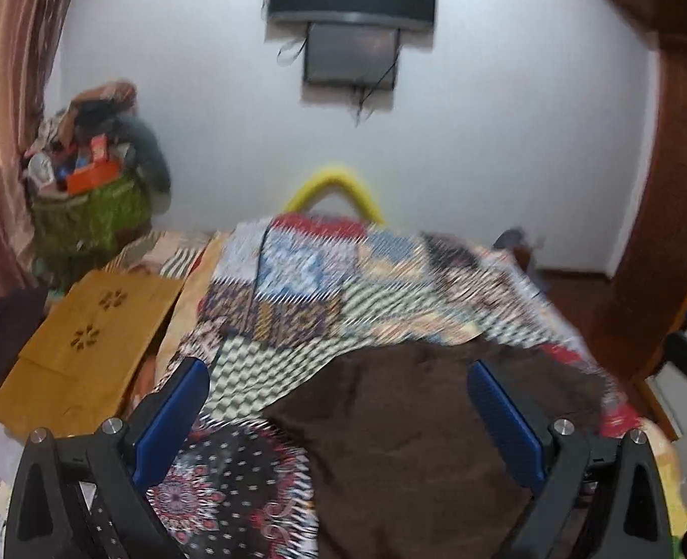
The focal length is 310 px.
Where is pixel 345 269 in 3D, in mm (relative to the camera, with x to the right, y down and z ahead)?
(5, -23, 687)

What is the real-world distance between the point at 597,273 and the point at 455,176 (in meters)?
1.526

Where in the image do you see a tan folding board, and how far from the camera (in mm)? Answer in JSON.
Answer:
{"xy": [90, 346], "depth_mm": 459}

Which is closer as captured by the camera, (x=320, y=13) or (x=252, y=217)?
(x=320, y=13)

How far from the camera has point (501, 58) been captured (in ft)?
3.607

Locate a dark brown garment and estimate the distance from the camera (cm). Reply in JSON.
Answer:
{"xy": [418, 452], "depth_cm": 29.3}

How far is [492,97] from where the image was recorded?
121.9 cm

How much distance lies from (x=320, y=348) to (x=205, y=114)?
1322mm

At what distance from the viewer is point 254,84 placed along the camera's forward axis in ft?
3.863

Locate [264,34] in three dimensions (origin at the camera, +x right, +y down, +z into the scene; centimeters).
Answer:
(-35.5, -111.0, 104.5)

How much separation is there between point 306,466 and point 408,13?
1.542 metres

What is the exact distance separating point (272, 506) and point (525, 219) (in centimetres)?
186.7

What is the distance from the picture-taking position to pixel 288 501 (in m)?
0.256

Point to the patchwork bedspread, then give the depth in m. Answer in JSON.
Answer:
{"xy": [317, 280], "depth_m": 0.648}

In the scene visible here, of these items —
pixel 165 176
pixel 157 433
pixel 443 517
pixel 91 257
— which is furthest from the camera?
pixel 165 176

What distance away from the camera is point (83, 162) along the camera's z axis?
94.6 centimetres

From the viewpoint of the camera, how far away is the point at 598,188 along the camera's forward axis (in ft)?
4.815

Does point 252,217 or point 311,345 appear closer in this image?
point 311,345

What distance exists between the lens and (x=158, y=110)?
118.3 centimetres

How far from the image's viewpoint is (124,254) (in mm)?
825
